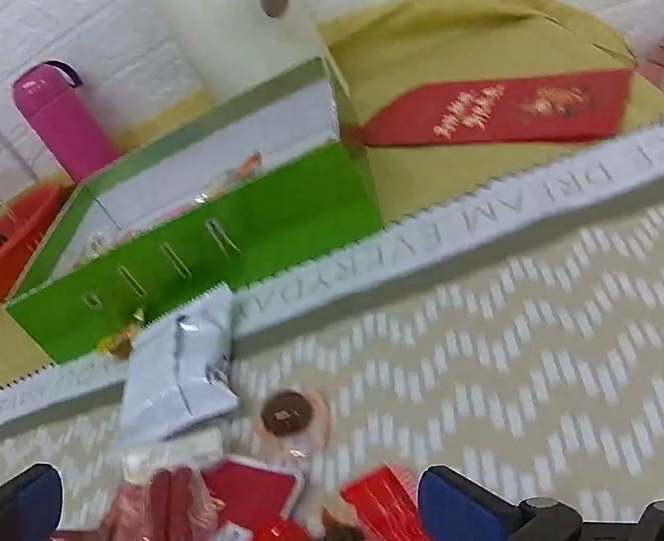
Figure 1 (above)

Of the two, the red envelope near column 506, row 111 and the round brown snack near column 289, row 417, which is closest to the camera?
The round brown snack
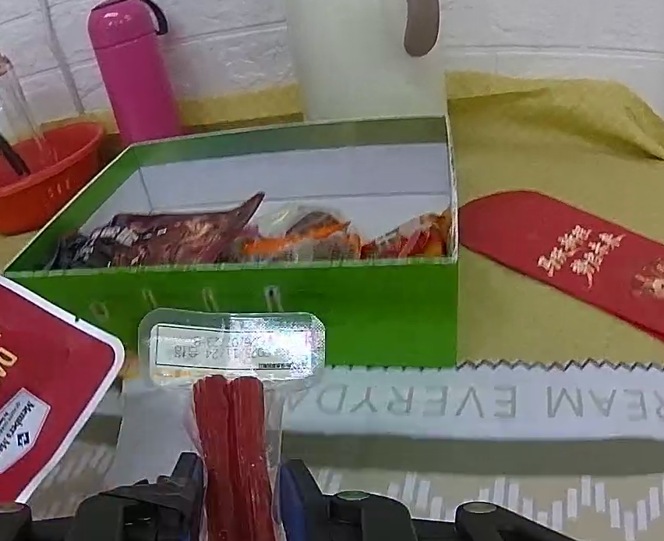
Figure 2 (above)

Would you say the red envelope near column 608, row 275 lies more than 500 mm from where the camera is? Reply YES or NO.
NO
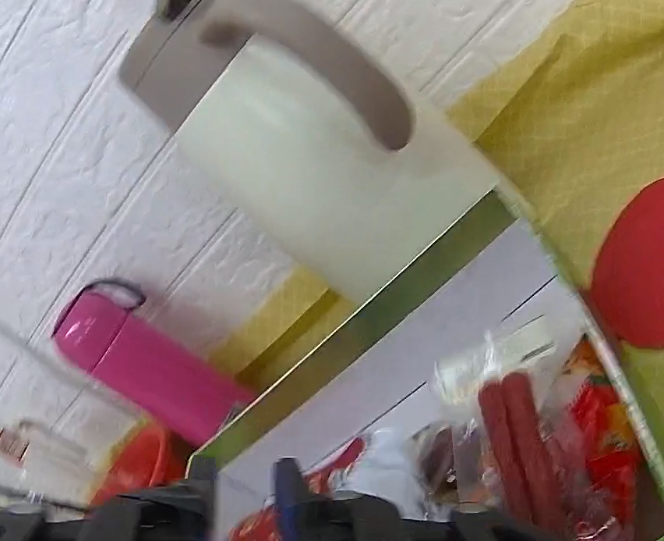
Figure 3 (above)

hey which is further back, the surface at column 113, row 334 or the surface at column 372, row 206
The surface at column 113, row 334
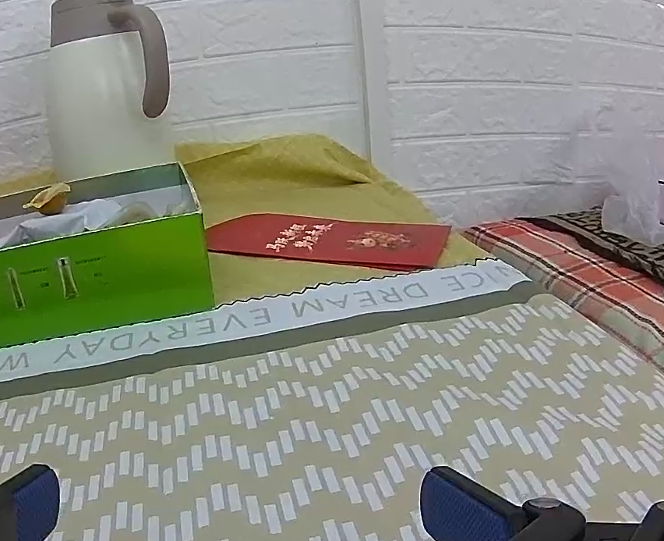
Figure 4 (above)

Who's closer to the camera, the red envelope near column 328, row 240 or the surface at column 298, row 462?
The surface at column 298, row 462
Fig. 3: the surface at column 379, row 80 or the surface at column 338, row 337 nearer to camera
The surface at column 379, row 80
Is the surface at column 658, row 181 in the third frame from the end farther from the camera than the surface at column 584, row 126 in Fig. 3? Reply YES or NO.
YES
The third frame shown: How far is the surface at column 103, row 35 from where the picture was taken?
369 mm
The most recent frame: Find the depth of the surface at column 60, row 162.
540 mm
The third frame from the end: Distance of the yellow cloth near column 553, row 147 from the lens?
517 mm
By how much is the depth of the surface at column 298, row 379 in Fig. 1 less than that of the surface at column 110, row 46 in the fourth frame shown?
213 mm
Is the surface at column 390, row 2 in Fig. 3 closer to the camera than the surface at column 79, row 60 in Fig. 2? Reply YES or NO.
YES
